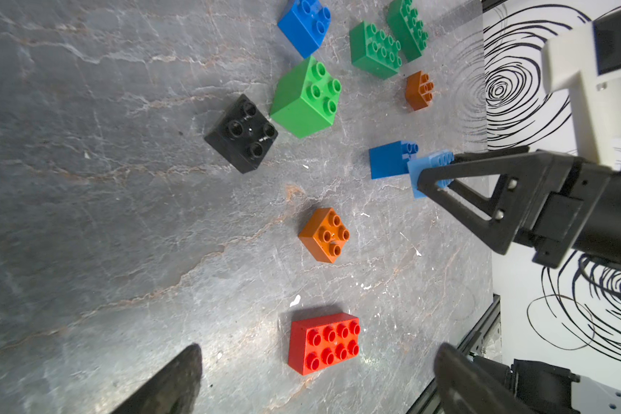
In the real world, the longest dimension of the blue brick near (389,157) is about 4.6 cm.
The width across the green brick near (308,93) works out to 4.9 cm.
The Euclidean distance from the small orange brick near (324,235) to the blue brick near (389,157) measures 11.5 cm.
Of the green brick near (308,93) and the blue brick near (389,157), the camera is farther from the blue brick.
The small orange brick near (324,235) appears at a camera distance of 19.4 cm.
